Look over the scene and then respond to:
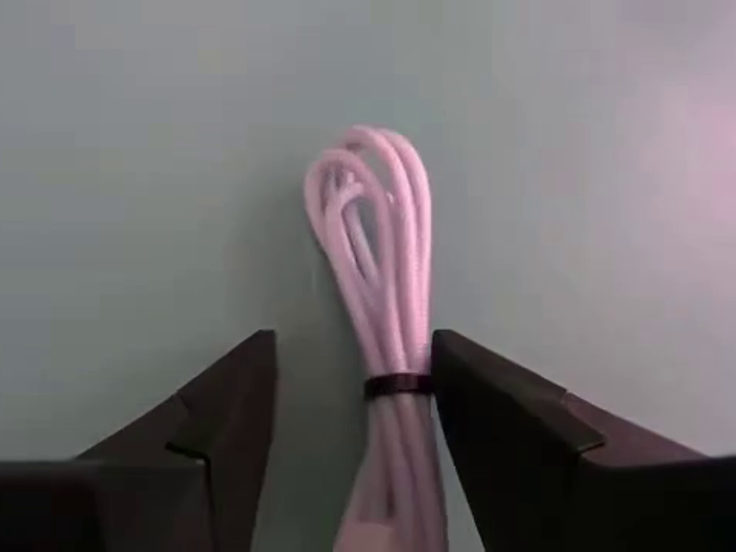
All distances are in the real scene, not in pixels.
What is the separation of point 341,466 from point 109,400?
0.165 ft

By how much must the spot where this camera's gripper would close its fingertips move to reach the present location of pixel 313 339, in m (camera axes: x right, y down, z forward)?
(-0.012, -0.003, 0.003)

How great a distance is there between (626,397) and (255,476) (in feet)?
0.29

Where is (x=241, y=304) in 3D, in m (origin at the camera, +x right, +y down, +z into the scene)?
(-0.029, 0.006, 0.113)

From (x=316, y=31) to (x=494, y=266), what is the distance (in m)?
0.09

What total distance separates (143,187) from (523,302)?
0.10 meters

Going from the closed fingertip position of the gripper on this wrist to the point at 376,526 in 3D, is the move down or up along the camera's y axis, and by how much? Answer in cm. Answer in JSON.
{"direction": "down", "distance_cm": 2.6}

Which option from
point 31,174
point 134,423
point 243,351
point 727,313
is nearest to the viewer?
point 134,423

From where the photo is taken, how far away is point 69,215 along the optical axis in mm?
113

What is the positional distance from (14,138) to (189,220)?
0.05 meters

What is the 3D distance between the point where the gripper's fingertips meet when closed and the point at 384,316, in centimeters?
1.6

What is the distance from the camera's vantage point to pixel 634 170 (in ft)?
0.49

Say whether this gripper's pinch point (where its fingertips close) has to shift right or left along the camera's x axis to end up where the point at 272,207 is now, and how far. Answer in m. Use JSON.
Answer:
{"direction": "left", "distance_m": 0.024}

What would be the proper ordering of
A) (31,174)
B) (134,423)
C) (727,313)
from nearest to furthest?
1. (134,423)
2. (31,174)
3. (727,313)

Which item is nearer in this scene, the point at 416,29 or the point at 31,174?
the point at 31,174

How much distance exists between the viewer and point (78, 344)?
0.10 m

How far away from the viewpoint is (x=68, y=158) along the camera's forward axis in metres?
0.12

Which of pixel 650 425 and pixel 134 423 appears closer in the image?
pixel 134 423

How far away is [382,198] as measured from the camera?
10.6 cm

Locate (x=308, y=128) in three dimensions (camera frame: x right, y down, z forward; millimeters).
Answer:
(-16, -40, 135)

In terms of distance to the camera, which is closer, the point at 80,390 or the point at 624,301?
the point at 80,390

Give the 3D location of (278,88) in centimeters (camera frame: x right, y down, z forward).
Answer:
(-2.5, -5.3, 13.8)

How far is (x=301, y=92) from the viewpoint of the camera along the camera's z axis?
5.46 inches

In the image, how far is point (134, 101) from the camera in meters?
0.13

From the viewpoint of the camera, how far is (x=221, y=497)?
0.208 feet

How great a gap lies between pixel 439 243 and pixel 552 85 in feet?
0.22

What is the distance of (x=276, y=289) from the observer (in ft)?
0.38
